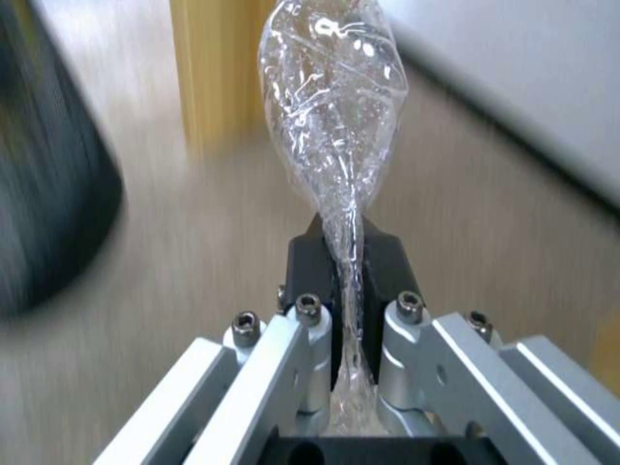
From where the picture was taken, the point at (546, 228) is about 22.7 inches away.
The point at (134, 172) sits 20.3 inches from the camera.
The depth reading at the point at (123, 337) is 15.0 inches.
